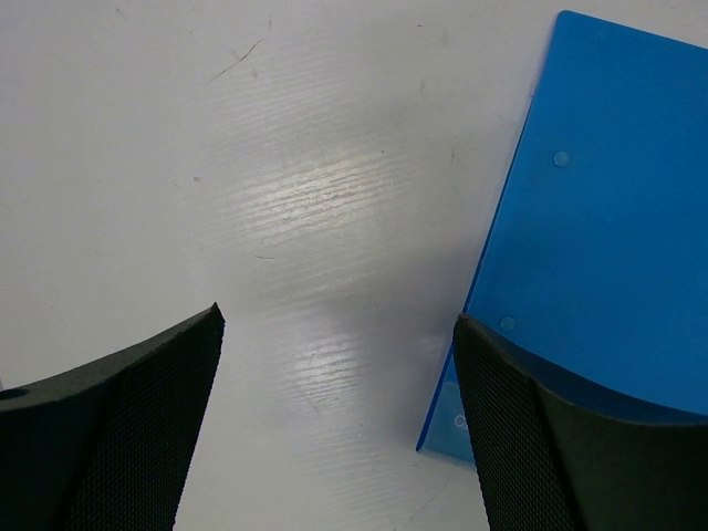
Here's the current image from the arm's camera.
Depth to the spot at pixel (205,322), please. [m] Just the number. 0.135
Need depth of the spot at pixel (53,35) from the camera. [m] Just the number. 0.238
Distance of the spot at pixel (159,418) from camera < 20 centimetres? yep
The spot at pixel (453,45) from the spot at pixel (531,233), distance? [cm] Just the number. 10.6
